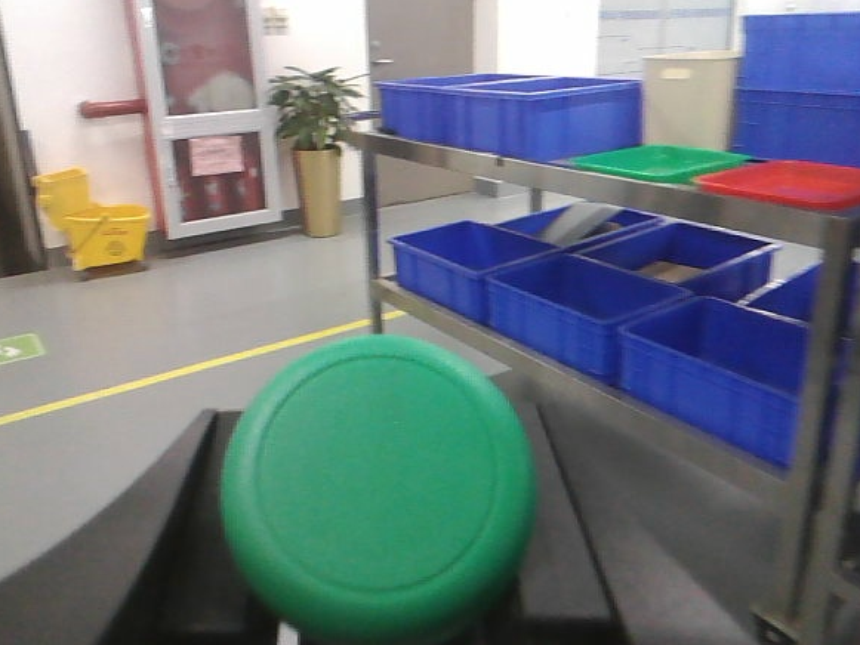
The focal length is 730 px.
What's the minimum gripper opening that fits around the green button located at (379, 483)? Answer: 3.5 cm
